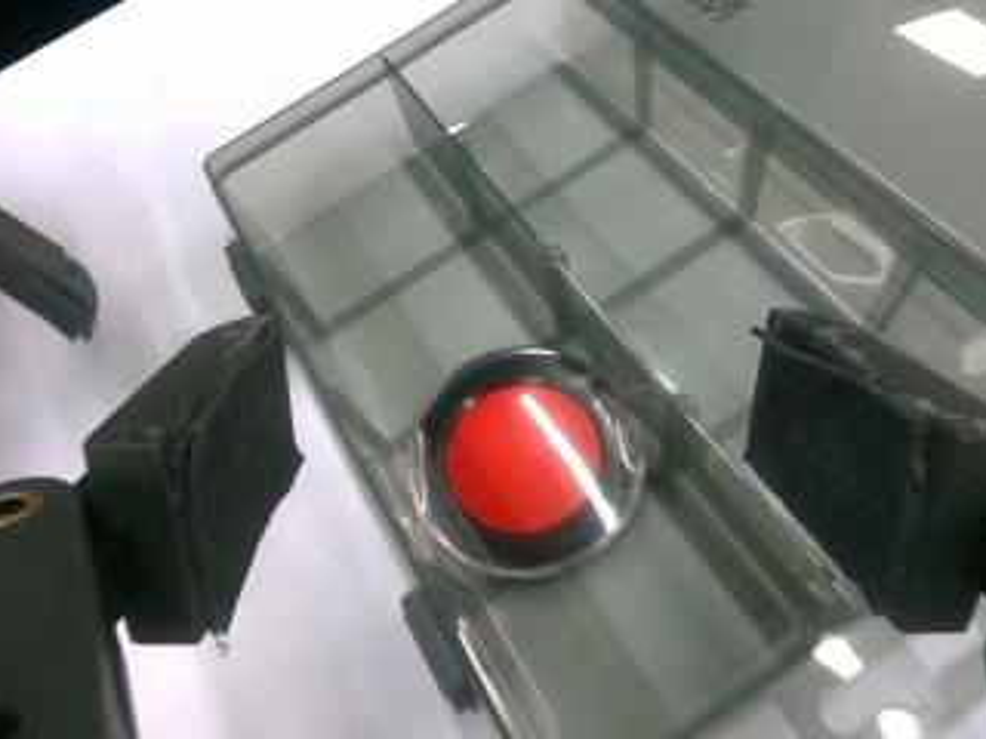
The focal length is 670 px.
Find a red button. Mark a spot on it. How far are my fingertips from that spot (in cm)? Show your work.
Where the fingertips would meet: at (526, 408), depth ≈ 11.2 cm
Red button: at (522, 463), depth ≈ 17.2 cm
Forward = object depth - fingertip depth = 17.2 - 11.2 = 6.0 cm
Right of the fingertips ≈ 0.4 cm
Down from the fingertips ≈ 1.8 cm
Distance = √(forward² + right² + down²) = √(6.0² + 0.4² + 1.8²) = 6.3 cm
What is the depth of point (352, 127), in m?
0.22
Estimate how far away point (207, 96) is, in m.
0.29
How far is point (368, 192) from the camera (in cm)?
23.7
